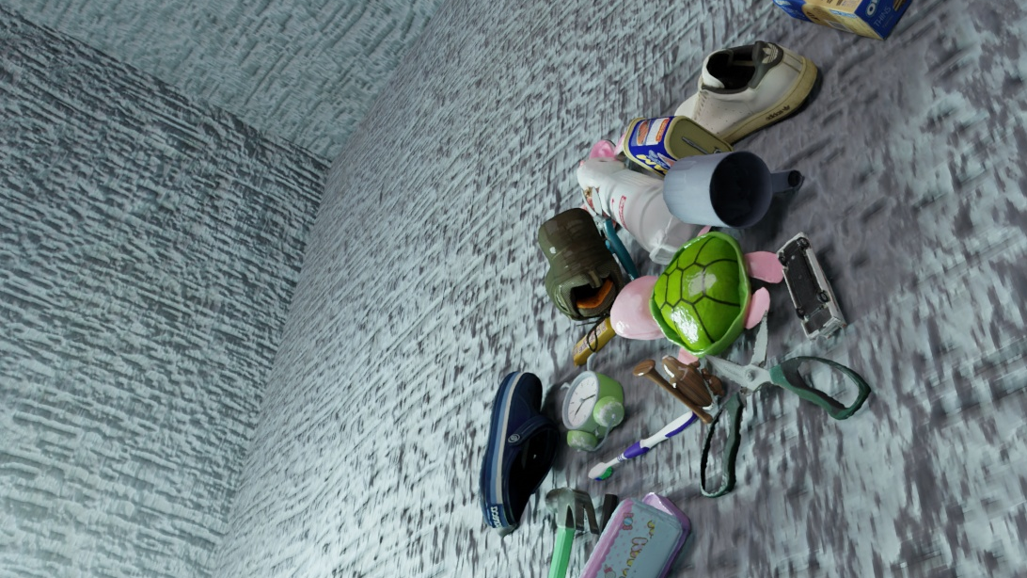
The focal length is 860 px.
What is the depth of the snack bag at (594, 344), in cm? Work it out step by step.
Edges: (573, 362), (611, 324)
Physical size across the view ≈ 7.4 cm
Size in pixels = √((611 - 573)² + (362 - 324)²) = 54 px
Depth = focal length × physical size / size in pixels = 860 × 7.4 / 54 = 117.9 cm
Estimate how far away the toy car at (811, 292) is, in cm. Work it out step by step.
Edges: (786, 241), (829, 335)
Physical size across the view ≈ 10.2 cm
Size in pixels = √((829 - 786)² + (335 - 241)²) = 103 px
Depth = focal length × physical size / size in pixels = 860 × 10.2 / 103 = 85.2 cm
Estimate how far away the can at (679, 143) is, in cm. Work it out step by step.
Edges: (619, 151), (730, 145)
Physical size across the view ≈ 14.1 cm
Size in pixels = √((730 - 619)² + (151 - 145)²) = 111 px
Depth = focal length × physical size / size in pixels = 860 × 14.1 / 111 = 109.2 cm
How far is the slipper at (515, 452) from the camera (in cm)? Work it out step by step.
Edges: (534, 373), (504, 534)
Physical size across the view ≈ 21.9 cm
Size in pixels = √((534 - 504)² + (534 - 373)²) = 164 px
Depth = focal length × physical size / size in pixels = 860 × 21.9 / 164 = 114.8 cm
